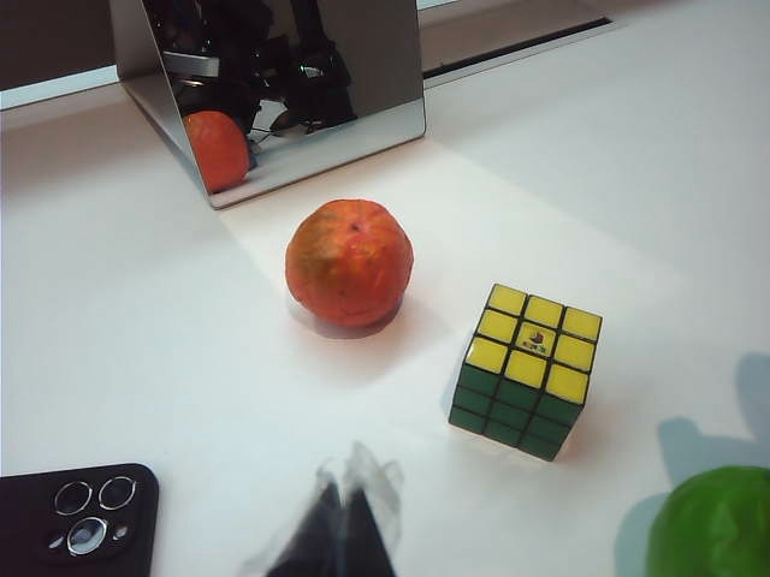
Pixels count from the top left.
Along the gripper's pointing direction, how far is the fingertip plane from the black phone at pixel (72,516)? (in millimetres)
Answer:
100 millimetres.
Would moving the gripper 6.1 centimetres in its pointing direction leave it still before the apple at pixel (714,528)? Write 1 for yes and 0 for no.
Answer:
1
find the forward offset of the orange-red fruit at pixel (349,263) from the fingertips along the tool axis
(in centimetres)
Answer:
19.4 centimetres.
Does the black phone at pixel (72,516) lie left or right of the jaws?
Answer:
Left.
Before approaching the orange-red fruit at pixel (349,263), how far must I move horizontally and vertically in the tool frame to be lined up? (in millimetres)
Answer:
Left by 17 millimetres / down by 48 millimetres.
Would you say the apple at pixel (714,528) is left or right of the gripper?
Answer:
Right.
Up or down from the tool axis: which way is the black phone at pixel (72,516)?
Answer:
Down.
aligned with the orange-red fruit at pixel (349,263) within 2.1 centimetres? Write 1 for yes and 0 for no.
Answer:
0
